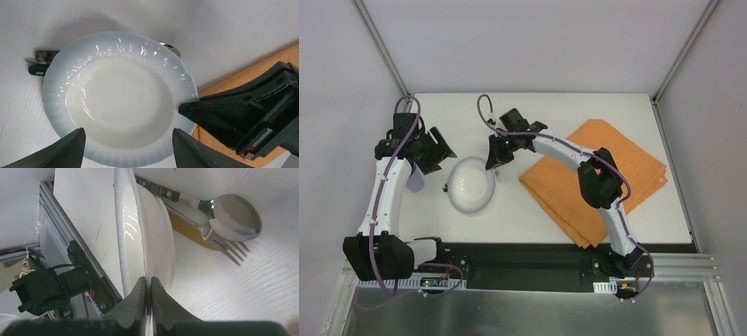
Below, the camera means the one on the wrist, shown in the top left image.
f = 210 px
Fingertips: closer than 4 inches to the plate near x=118, y=97?
No.

